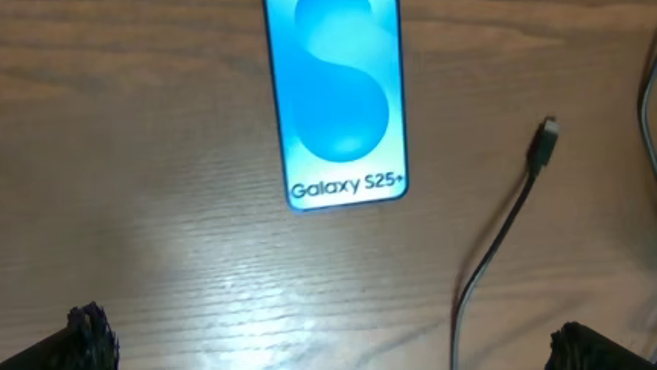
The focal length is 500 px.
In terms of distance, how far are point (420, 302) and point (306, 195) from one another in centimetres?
11.4

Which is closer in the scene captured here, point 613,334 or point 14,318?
point 14,318

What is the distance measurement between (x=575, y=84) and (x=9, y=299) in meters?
0.371

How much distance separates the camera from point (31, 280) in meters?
0.290

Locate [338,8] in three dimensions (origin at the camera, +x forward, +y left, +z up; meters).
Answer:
(0.266, -0.005, 0.096)

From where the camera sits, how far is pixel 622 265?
0.357 metres

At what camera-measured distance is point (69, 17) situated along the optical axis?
256 mm

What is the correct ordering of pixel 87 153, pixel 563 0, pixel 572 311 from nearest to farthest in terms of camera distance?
pixel 87 153, pixel 563 0, pixel 572 311

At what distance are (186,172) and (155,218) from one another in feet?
0.109

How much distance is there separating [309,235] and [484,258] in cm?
12.2

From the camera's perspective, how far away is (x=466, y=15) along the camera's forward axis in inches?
11.40

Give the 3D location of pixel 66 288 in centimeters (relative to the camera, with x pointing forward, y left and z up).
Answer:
(29.5, 15.6, -6.2)

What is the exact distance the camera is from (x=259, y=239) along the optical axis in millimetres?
306

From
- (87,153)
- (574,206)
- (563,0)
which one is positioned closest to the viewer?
(87,153)

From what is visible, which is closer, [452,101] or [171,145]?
[171,145]

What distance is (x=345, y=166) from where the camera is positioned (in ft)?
0.962

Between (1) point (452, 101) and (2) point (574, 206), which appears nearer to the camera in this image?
(1) point (452, 101)

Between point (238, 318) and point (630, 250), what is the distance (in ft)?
0.923

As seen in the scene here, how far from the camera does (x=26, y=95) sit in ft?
0.863

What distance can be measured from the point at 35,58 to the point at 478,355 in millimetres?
339

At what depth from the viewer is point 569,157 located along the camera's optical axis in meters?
0.326

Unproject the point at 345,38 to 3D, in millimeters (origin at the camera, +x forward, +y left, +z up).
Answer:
(272, -10, 81)

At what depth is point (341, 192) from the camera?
29.8 cm
